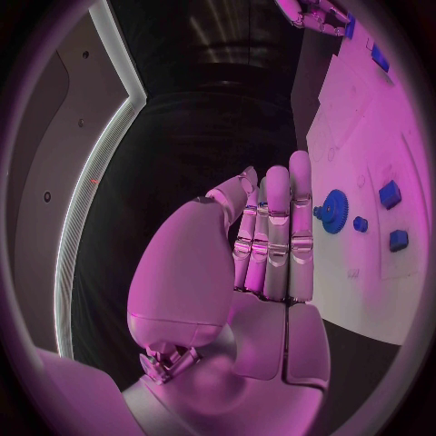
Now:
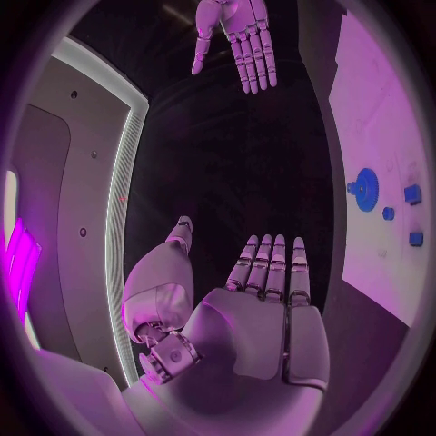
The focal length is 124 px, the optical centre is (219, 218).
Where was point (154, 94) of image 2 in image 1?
[155, 94]
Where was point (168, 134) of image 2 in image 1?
[155, 136]
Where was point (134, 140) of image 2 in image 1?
[122, 129]
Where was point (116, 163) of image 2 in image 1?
[98, 143]
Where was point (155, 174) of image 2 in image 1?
[132, 170]
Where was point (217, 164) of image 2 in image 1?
[193, 179]
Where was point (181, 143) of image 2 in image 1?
[164, 148]
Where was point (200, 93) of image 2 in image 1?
[195, 109]
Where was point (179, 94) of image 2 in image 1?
[176, 103]
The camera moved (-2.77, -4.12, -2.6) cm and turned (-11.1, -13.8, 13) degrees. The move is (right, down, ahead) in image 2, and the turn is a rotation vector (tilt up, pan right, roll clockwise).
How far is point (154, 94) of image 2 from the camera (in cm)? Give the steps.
Match in image 1: (155, 94)
Lens distortion: too large to triangulate
Estimated depth ≈ 111.6 cm
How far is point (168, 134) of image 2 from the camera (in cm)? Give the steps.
Match in image 1: (155, 136)
Lens distortion: too large to triangulate
Estimated depth ≈ 92.9 cm
